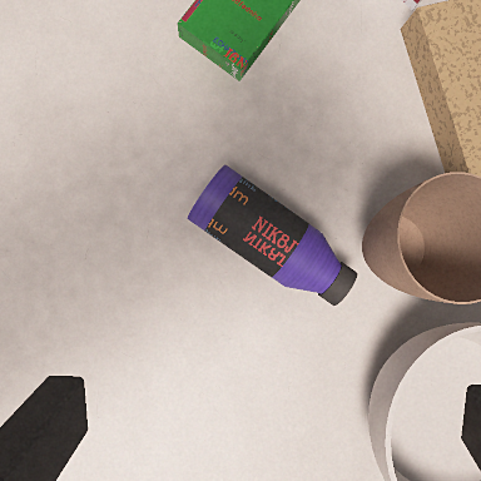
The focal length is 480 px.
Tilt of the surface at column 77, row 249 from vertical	90 degrees
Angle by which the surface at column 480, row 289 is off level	89 degrees
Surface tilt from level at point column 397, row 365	85 degrees
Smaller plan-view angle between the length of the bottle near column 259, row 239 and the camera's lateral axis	35 degrees
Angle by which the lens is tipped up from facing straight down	6 degrees
